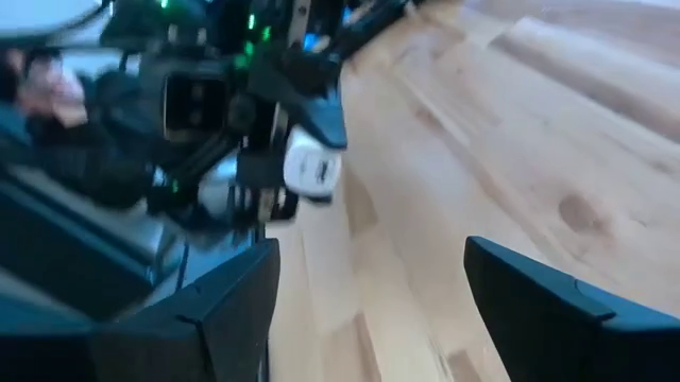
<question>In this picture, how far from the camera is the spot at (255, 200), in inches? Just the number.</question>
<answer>10</answer>
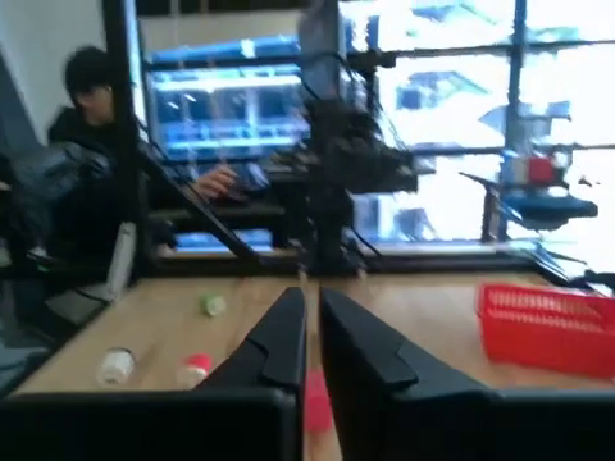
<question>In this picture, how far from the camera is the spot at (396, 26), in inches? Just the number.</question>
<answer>139</answer>
